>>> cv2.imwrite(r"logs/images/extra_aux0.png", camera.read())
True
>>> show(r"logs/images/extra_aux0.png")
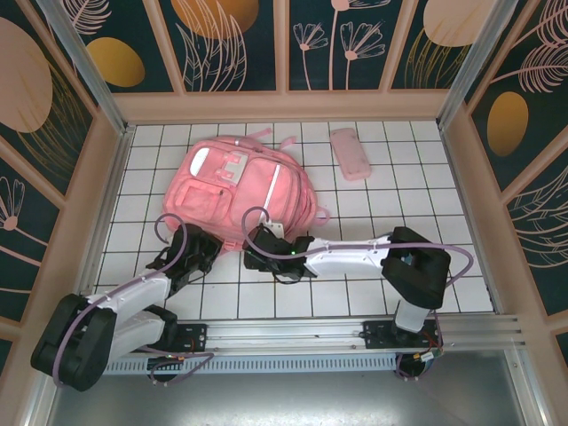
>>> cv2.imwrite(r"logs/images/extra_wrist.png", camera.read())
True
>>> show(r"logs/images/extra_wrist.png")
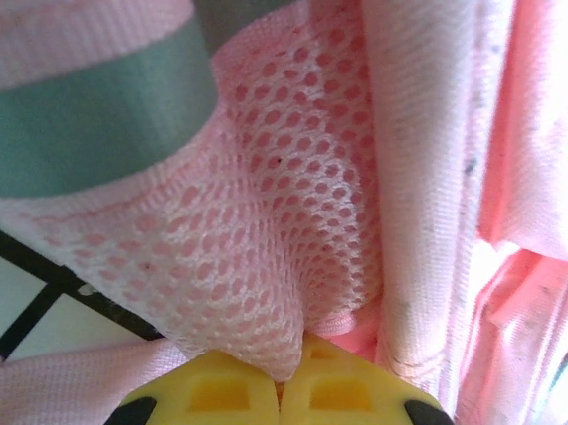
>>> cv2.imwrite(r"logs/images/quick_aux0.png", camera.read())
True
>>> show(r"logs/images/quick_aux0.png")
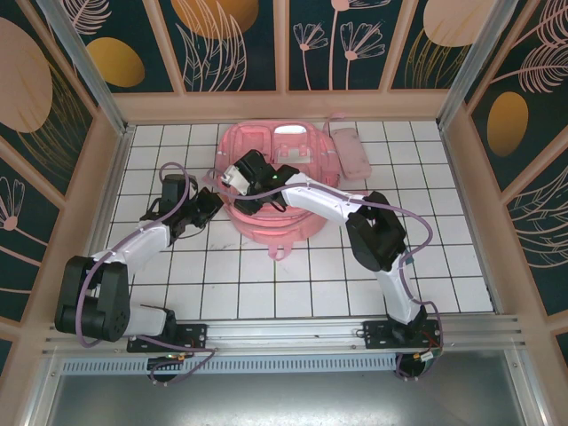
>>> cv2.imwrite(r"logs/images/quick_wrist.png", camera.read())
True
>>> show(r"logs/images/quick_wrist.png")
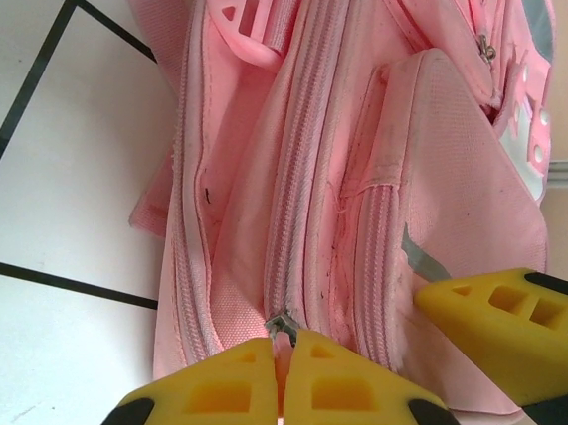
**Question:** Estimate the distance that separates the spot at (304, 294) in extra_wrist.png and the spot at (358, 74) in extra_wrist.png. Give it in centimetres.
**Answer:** Approximately 4.7cm.

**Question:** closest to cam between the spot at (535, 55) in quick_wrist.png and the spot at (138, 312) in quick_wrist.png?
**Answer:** The closer one is the spot at (138, 312) in quick_wrist.png.

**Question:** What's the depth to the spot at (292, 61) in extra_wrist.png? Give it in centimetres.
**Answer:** 6.3cm, roughly.

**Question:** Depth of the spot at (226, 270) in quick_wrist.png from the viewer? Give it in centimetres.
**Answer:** It's roughly 12.4cm from the lens.

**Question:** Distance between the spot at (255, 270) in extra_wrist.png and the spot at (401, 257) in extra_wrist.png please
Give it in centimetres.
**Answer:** Approximately 2.9cm.

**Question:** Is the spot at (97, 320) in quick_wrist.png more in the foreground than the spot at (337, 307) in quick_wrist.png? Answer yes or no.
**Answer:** no

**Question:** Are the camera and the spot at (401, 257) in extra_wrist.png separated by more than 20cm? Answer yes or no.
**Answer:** no

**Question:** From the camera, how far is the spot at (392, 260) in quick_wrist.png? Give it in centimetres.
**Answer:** Around 12.8cm.

